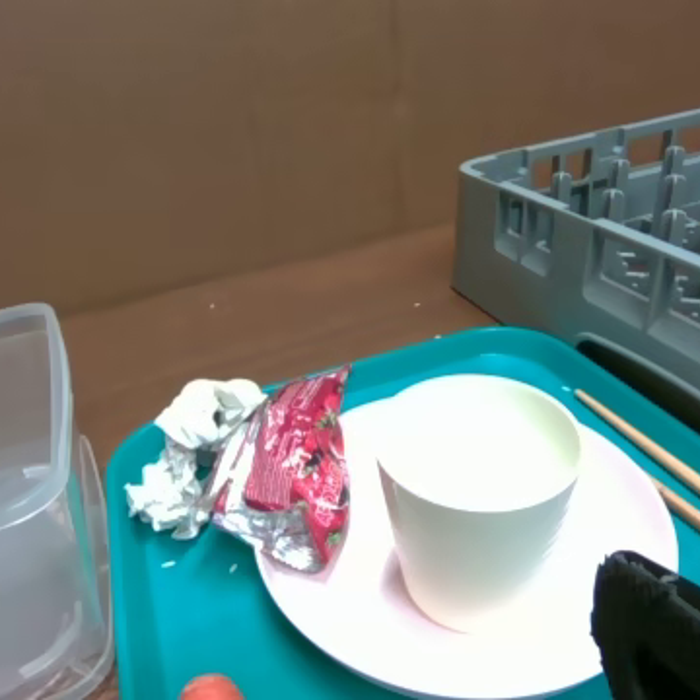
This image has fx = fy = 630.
In a straight line, how far is the small white cup at (512, 436) from the fingertips (inches)? A rough figure will do. Just the number.
7
How much up-down offset separates the round white plate at (347, 605) from the TCP's approach line in the tool frame (inches)? A rough figure will do.
6 down
How big is the sideways gap from the hand to the round white plate at (347, 605), and which way (inches)? A rough figure will do.
1 right
In the direction the gripper is pointing, how far off is the round white plate at (347, 605) (inches)? A rough figure will do. Just the number.
5
